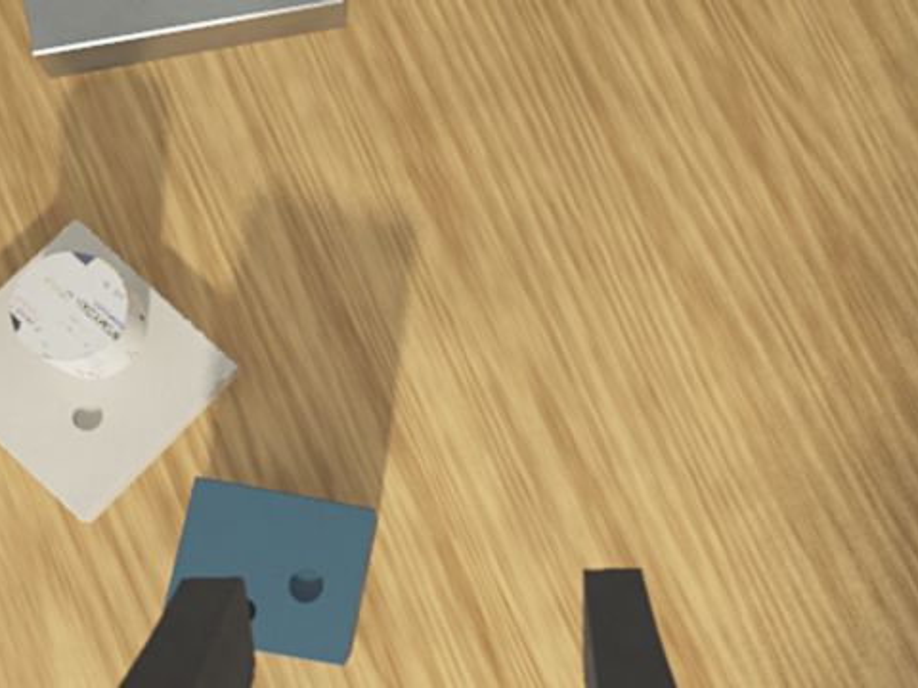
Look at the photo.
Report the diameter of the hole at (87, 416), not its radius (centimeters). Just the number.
1.1
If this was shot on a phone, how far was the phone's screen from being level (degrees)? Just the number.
12
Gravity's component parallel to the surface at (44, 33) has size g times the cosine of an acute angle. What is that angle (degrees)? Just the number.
90
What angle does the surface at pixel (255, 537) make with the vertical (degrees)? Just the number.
90
